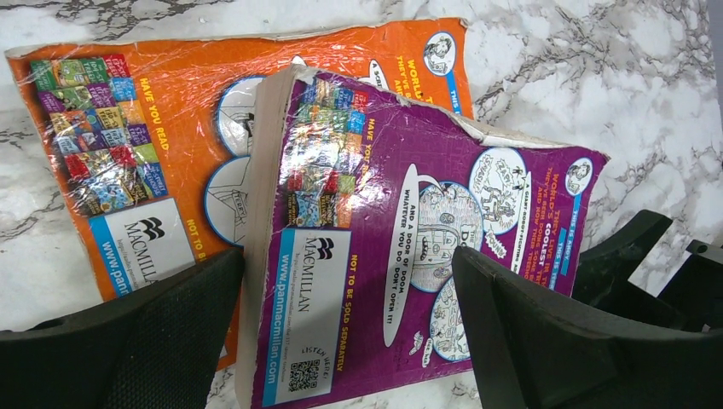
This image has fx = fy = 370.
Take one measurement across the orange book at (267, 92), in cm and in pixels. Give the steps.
Physical span ≈ 19.3 cm
Endpoints: (55, 176), (455, 19)
Span in the image = √((455 - 55)² + (176 - 19)²) = 430 px
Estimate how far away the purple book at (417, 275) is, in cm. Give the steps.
Physical span ≈ 12.5 cm
Endpoints: (408, 382), (433, 106)
Span in the image = √((433 - 408)² + (382 - 106)²) = 277 px
Depth = focal length · physical span / span in the image = 370 · 12.5 / 277 = 16.7 cm
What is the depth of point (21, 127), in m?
0.138
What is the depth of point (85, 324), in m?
0.073
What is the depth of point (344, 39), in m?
0.171
